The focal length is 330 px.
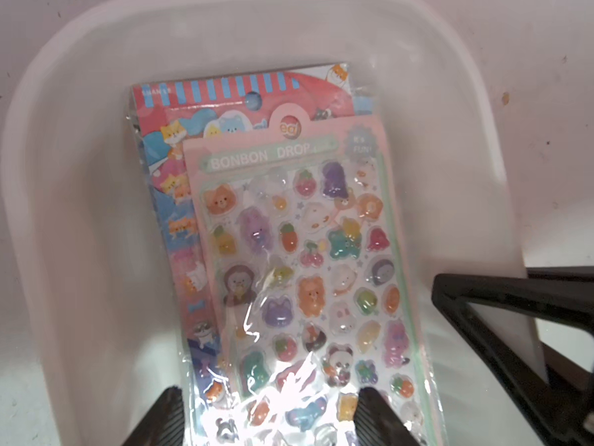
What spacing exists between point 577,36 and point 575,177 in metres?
0.095

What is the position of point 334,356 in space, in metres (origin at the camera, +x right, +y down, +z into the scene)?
(0.016, 0.056, 0.154)

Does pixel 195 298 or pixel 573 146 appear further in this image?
pixel 573 146

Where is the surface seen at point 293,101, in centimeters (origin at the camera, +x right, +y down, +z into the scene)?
(-0.2, -4.9, 14.4)

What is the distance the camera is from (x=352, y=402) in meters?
0.158

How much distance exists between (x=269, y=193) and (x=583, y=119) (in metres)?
0.245

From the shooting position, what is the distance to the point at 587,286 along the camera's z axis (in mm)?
126

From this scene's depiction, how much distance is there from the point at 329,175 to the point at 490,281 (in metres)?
0.079

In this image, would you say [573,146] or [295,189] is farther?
[573,146]

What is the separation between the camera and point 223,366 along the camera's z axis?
0.140 metres

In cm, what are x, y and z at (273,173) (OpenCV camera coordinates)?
(-1.1, -2.0, 14.4)

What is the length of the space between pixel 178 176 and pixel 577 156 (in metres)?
0.270

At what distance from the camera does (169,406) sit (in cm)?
8.2

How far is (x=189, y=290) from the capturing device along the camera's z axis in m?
0.135

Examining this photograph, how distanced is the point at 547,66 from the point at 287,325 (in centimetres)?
24.3

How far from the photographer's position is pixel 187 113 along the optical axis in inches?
5.17

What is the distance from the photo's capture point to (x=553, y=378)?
0.457ft

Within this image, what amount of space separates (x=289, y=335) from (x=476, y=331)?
0.263ft

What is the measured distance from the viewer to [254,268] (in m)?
0.143

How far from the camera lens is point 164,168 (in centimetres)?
13.1
